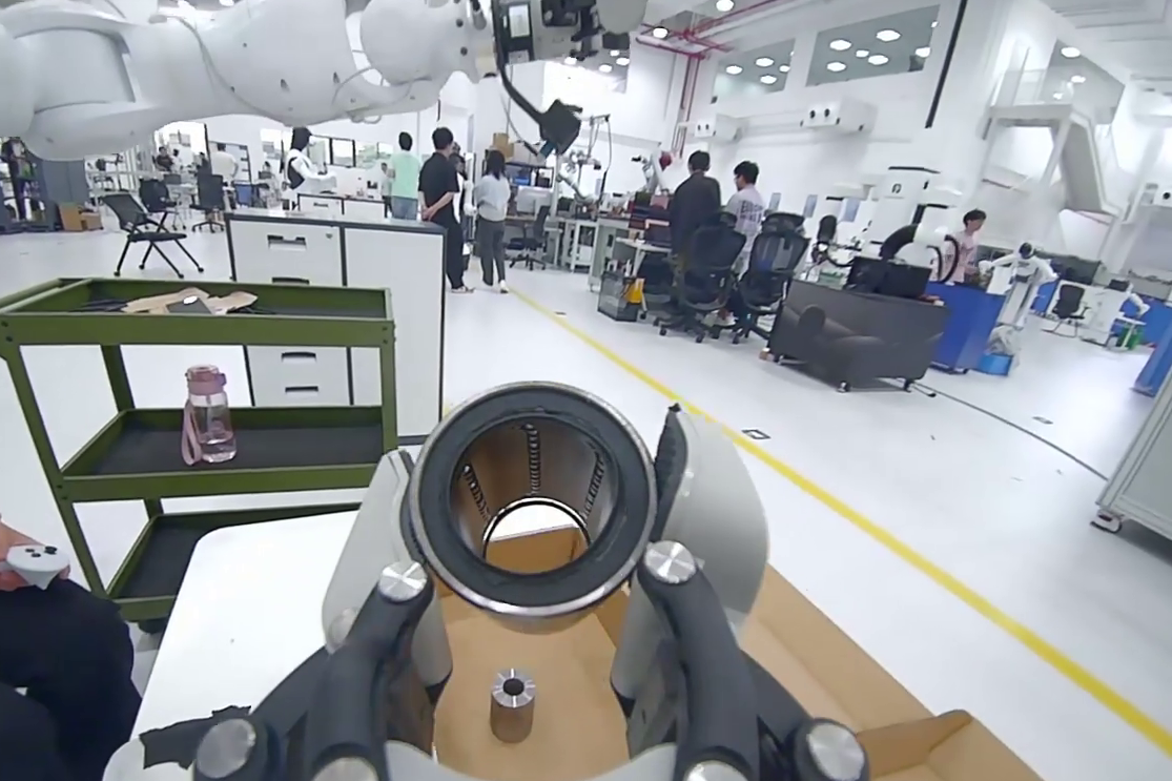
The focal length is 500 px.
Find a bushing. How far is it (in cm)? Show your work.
Position in the image: (512, 701)
Endpoints: (509, 743), (515, 670)
Apparent size = sqrt((515 - 509)^2 + (743 - 670)^2) = 73 px
Actual size: about 6.1 cm
Distance from the camera = focal length * actual size / apparent size = 500 * 6.1 / 73 = 41.8 cm
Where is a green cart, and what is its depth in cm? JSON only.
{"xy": [160, 422], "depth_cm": 117.4}
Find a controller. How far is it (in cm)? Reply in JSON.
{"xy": [16, 561], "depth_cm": 57.1}
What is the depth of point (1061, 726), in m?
1.077
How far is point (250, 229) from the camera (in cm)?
154.2
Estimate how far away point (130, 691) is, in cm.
68.3
